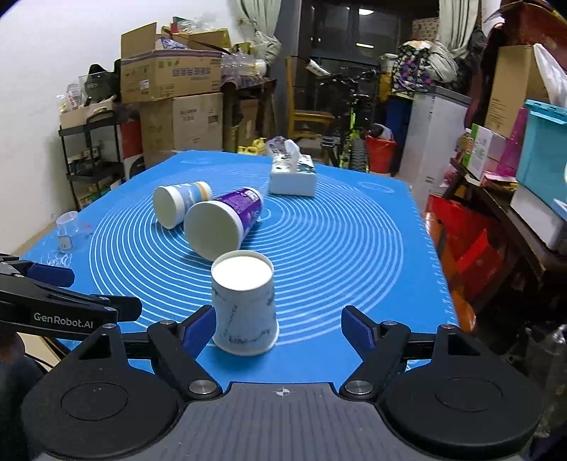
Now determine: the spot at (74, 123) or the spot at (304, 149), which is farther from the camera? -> The spot at (304, 149).
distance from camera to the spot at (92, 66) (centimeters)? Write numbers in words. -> Eighty-five centimetres.
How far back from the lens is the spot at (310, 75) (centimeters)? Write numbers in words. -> Two hundred forty-nine centimetres.
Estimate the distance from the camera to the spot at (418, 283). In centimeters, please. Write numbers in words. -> Thirty-three centimetres.
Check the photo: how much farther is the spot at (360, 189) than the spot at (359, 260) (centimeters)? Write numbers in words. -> Twenty-two centimetres.
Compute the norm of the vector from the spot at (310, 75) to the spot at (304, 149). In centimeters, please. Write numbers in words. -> Ninety-five centimetres.
